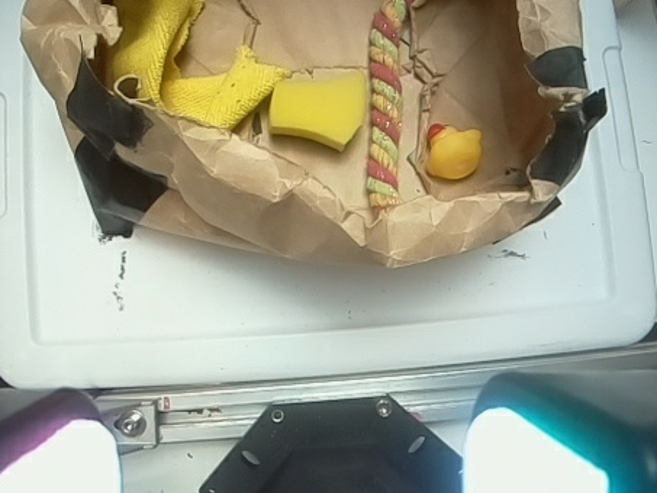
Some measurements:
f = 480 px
Estimate the distance between the camera and the sponge.
Answer: 30.3 cm.
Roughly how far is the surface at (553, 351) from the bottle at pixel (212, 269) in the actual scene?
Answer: Bottle not found.
Along the viewing direction, how far away is the surface at (348, 173)?
Answer: 31.2 cm.
